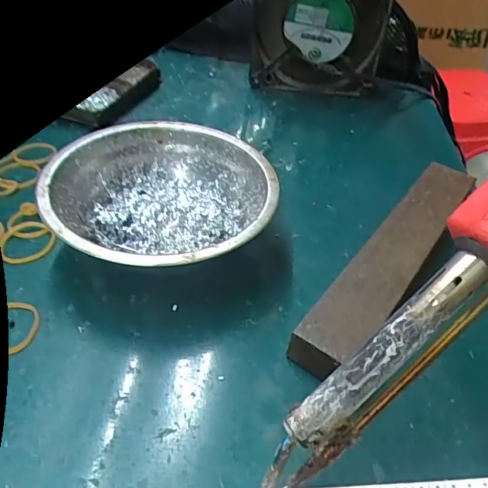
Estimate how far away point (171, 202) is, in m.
0.235
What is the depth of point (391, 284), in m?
0.241
